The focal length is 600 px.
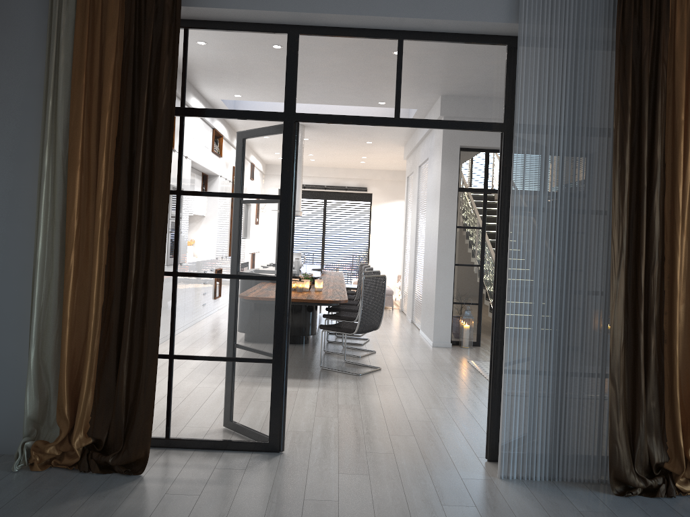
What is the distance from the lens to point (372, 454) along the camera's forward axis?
12.5 feet

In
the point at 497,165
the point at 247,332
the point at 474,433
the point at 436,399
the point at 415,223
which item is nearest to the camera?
the point at 247,332

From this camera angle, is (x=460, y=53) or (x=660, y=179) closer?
(x=660, y=179)

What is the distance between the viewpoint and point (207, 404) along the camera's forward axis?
3.77 metres

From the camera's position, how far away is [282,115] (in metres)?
3.76

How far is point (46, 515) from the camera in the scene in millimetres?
2805

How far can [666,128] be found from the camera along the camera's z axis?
351 centimetres

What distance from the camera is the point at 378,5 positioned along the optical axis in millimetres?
3556

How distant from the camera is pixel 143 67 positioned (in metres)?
3.41

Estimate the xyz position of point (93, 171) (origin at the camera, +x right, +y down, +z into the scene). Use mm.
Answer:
(-1451, -414, 3453)

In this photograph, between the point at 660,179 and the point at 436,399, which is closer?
the point at 660,179

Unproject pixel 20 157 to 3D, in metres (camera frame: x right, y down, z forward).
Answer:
(-1.92, -0.51, 3.53)

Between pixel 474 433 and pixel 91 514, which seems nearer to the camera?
pixel 91 514

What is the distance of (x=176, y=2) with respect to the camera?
11.3 feet

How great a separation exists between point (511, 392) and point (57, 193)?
290cm

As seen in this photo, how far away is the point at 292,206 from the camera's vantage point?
3752mm

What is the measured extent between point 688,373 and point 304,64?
2954 millimetres

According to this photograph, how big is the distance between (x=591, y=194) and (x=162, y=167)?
2.50 m

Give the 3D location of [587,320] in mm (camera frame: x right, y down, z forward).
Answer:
(1435, 461, 3530)

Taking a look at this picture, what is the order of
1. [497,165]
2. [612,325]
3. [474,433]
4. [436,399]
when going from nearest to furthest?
[612,325] → [474,433] → [436,399] → [497,165]

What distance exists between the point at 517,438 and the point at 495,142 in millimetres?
5199

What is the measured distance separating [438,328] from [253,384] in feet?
15.0

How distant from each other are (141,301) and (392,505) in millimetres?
1778
